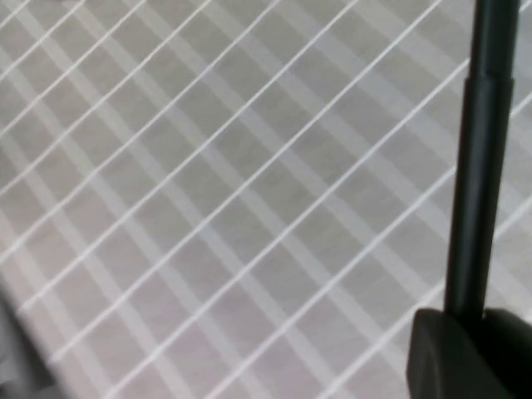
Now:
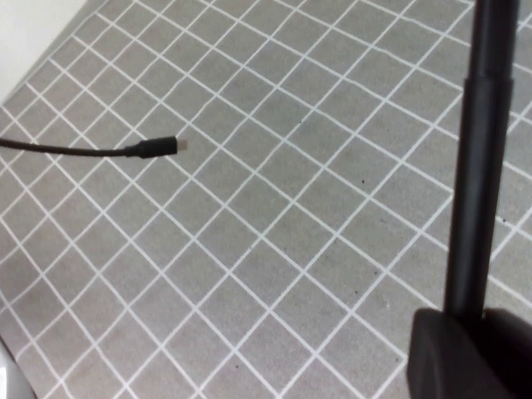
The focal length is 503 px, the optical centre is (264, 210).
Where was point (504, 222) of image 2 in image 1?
hidden
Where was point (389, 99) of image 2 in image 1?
out of view
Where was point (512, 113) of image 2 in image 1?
hidden
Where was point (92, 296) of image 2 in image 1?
[48, 166]
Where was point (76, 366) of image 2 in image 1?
[29, 235]
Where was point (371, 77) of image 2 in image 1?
out of view
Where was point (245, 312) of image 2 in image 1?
[210, 196]
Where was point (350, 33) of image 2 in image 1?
out of view
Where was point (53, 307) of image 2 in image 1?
[5, 175]
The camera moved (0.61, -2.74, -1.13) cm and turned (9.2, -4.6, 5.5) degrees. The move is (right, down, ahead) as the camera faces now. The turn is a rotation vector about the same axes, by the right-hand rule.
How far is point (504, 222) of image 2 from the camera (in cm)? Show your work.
In image 1: hidden, so can't triangulate
Estimated depth ≈ 37.9 cm
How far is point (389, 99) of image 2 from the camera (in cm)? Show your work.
In image 1: out of view, so can't triangulate
Estimated depth ≈ 45.9 cm
